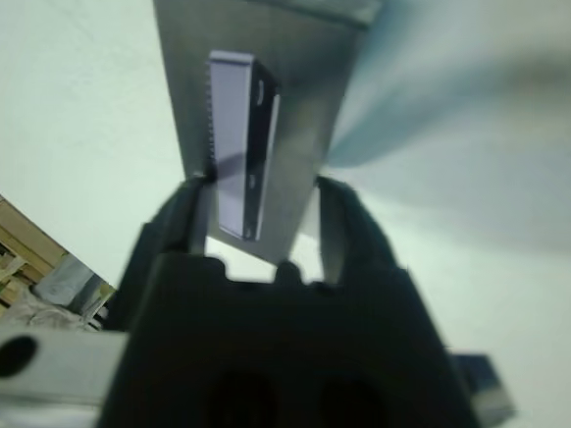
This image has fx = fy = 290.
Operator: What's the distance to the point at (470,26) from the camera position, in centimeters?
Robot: 6.9 centimeters
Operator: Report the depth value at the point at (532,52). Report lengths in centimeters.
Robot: 6.8 centimeters
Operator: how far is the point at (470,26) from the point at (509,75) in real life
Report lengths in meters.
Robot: 0.016 meters
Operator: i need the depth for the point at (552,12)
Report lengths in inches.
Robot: 2.4 inches
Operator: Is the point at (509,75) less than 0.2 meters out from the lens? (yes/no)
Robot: yes
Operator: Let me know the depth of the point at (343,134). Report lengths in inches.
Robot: 4.1 inches
